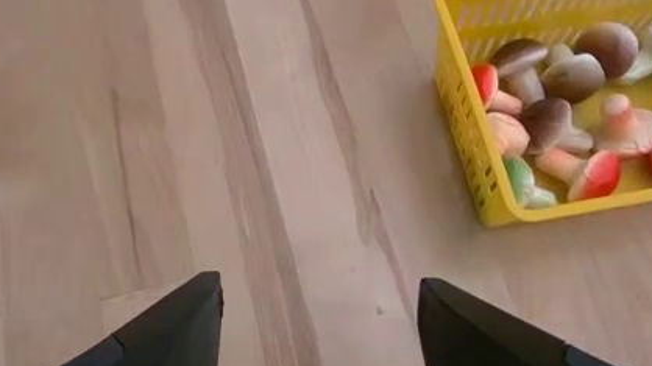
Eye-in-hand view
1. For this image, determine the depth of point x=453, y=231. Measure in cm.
About 25.2 centimetres
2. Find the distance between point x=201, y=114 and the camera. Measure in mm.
About 264 millimetres
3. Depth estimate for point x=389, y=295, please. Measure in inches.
About 9.4 inches
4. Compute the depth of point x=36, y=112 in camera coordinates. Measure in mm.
About 257 millimetres
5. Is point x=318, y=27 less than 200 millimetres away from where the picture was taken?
No
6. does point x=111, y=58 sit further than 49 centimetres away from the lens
No
